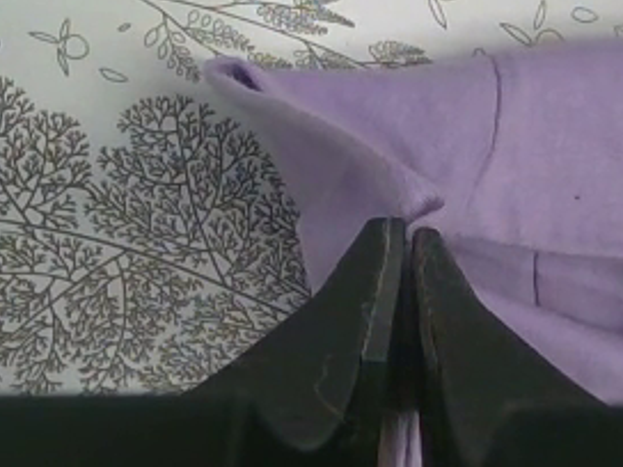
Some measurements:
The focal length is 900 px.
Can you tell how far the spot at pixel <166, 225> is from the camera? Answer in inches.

Approximately 9.1 in

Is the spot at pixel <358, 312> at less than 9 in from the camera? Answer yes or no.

Yes

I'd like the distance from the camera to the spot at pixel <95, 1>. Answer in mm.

Approximately 215 mm

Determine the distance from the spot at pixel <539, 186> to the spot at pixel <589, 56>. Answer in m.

Approximately 0.040 m

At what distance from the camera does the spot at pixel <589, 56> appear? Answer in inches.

Approximately 9.4 in

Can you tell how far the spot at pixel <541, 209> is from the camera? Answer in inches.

Approximately 9.3 in

